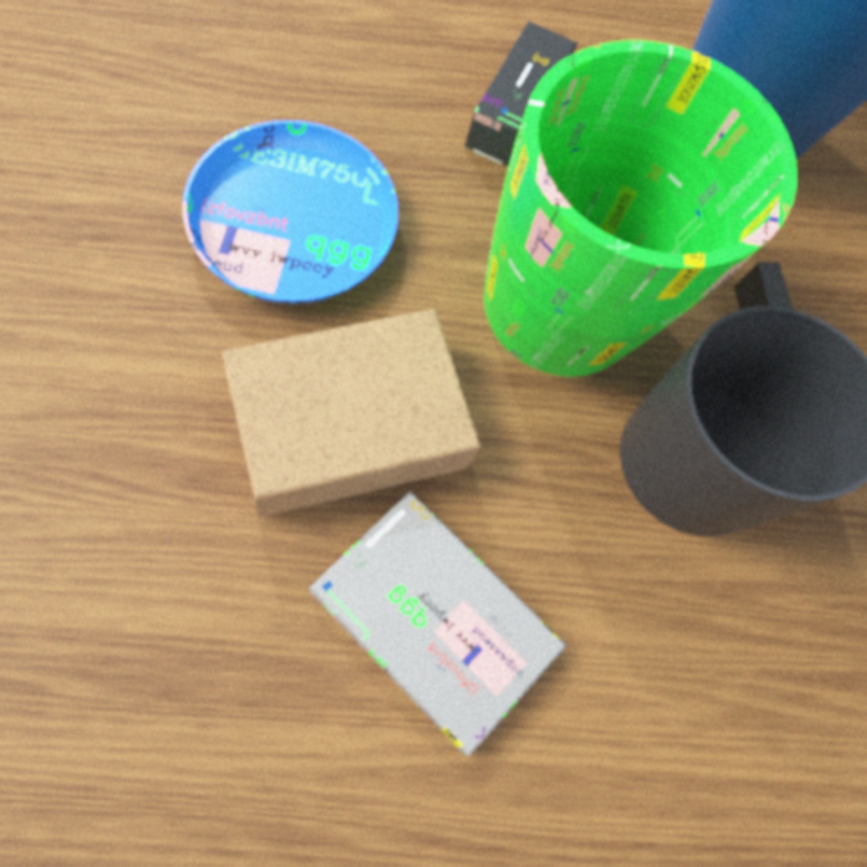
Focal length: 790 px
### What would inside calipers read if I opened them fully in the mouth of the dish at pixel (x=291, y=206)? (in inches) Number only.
2.9

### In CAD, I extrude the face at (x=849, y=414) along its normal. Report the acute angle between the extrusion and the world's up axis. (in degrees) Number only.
87

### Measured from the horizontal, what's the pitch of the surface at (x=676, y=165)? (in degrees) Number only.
85

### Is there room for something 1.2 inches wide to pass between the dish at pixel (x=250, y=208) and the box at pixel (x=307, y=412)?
no

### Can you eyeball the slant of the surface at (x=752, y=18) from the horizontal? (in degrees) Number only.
83

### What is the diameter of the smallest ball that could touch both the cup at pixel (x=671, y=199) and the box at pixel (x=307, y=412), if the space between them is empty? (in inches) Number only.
0.8

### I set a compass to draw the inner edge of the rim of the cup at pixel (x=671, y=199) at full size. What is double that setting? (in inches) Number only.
2.6

